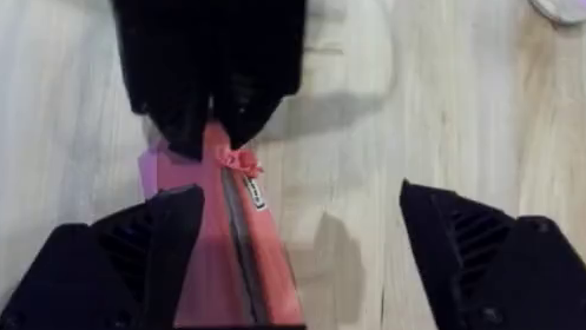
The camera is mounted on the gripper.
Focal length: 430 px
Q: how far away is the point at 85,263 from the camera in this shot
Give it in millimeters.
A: 128 mm
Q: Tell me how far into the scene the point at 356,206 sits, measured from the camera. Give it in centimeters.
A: 36.1 cm
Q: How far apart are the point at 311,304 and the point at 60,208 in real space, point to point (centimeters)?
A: 20.0 cm
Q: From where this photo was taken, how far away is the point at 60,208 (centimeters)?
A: 30.7 cm
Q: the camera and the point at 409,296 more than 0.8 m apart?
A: nope
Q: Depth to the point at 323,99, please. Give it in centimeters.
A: 36.5 cm
